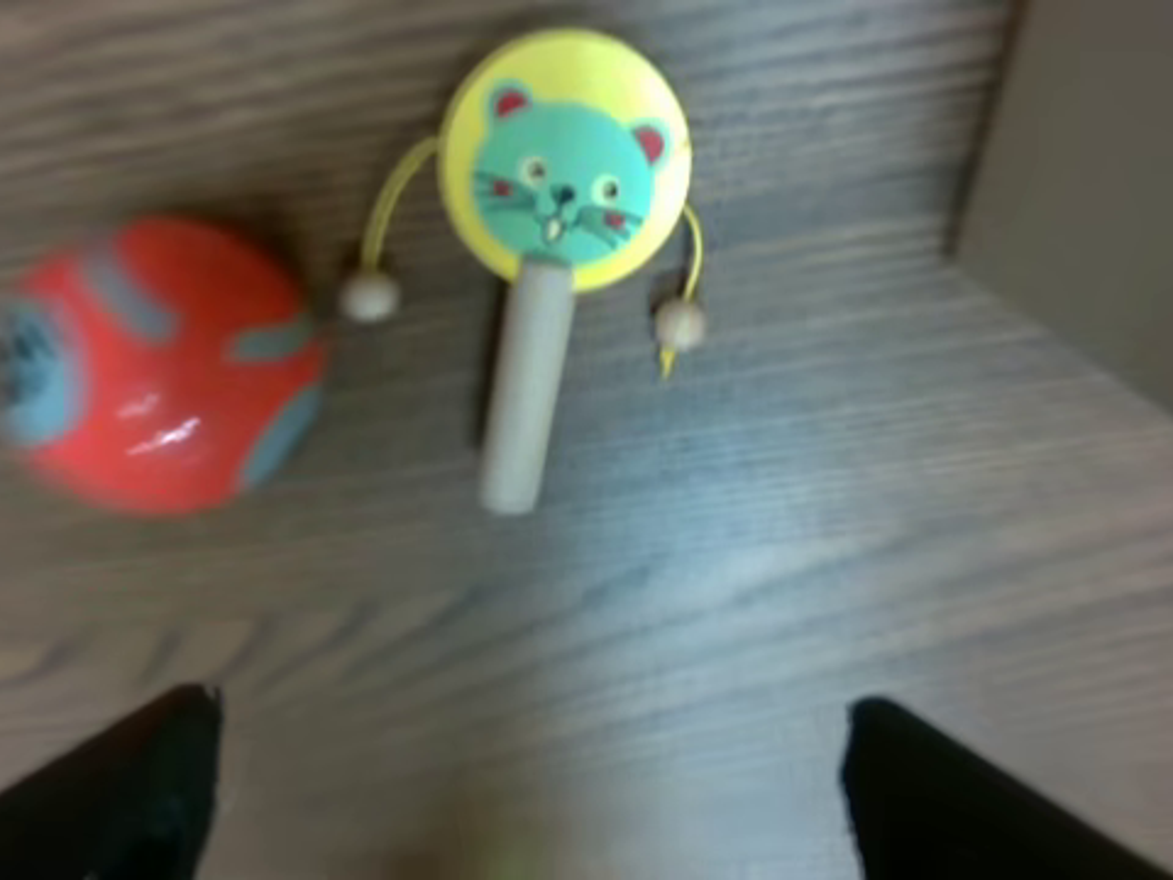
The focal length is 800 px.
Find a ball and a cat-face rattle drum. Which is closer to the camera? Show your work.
Ball: pixel (160, 358), depth ≈ 13.5 cm
Cat-face rattle drum: pixel (563, 145), depth ≈ 15.7 cm
Depths: 13.5 < 15.7
Closer: ball
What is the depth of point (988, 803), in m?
0.07
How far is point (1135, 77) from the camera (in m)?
0.12
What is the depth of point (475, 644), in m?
0.23
